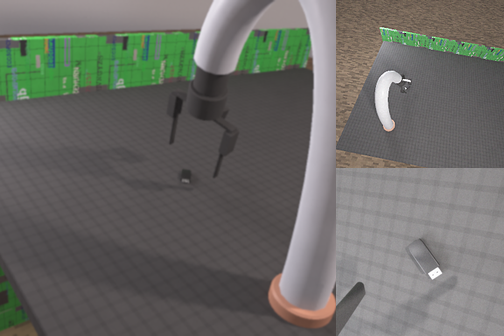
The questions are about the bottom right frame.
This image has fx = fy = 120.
The camera sees point (377, 299) at a depth of 16.7 centimetres.
The camera sees the plug @ (425, 258) at a depth of 13.8 centimetres.
The camera sees point (428, 258) at a depth of 13.7 centimetres.
The camera sees point (408, 212) at a depth of 14.6 centimetres.
The camera sees point (403, 309) at a depth of 15.9 centimetres.
The camera sees point (367, 200) at a depth of 15.7 centimetres.
The z-distance from the camera to point (444, 311) is 14.6 centimetres.
In this image, the depth of point (360, 255) is roughly 16.6 centimetres.
